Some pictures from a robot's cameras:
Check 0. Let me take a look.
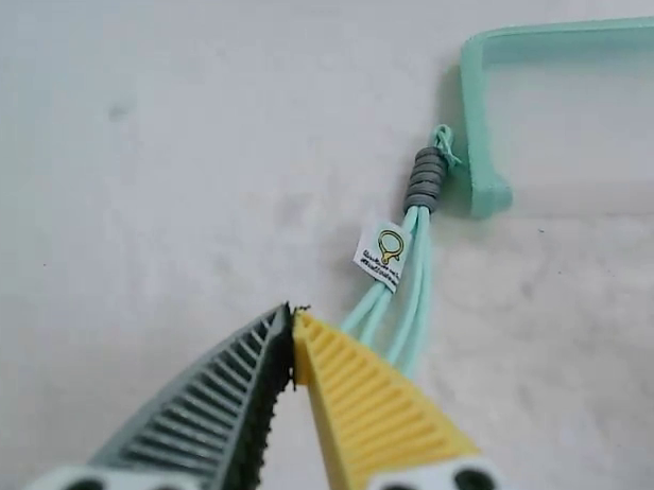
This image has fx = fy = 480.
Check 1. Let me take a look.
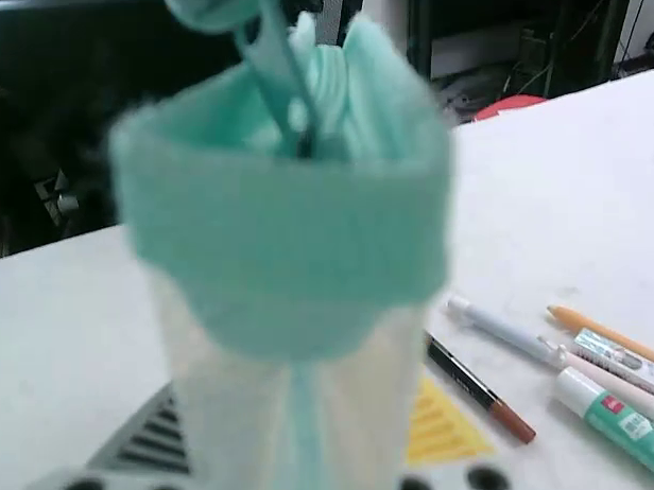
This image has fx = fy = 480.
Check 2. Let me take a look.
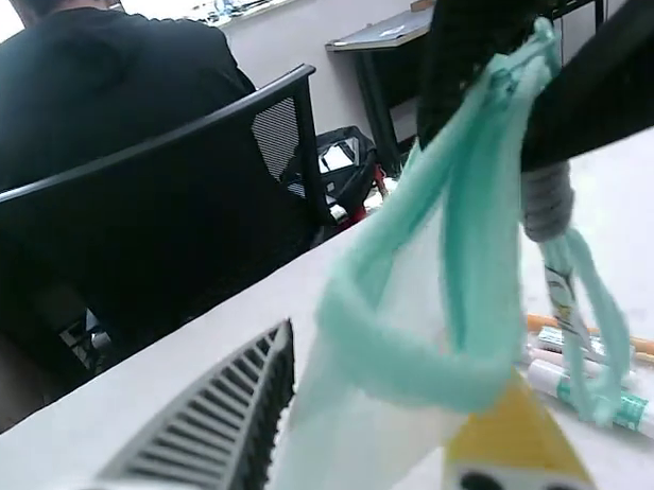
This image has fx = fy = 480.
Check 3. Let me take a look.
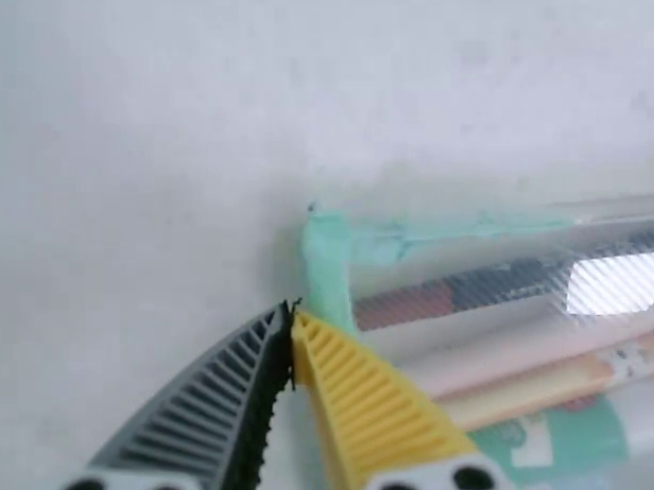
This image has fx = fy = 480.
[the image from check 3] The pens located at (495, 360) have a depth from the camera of 0.139 m.
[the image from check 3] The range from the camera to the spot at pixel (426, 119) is 0.128 m.
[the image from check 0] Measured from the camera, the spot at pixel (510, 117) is 0.264 m away.
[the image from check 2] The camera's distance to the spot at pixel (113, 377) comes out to 0.498 m.
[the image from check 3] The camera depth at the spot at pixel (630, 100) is 0.128 m.
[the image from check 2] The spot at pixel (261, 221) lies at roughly 0.780 m from the camera.
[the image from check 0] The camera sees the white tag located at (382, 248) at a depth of 0.212 m.
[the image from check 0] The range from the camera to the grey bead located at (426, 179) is 0.232 m.
